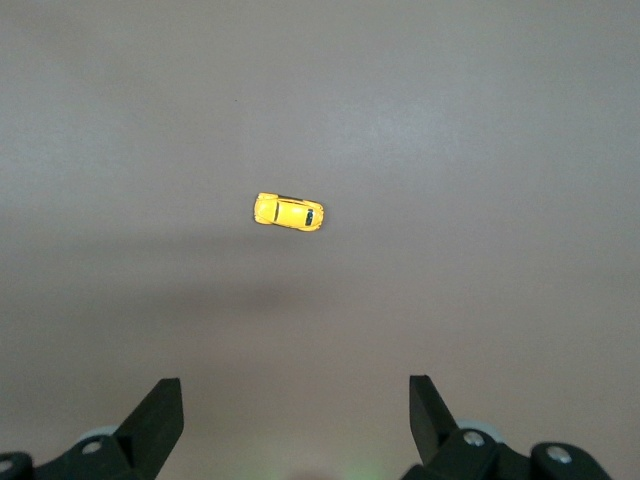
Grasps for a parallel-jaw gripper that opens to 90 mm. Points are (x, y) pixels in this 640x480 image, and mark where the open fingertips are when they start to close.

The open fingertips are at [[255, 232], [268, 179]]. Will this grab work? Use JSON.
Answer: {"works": true}

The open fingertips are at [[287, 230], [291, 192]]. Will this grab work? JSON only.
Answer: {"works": true}

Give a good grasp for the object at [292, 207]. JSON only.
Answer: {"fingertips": [[287, 231], [293, 192]]}

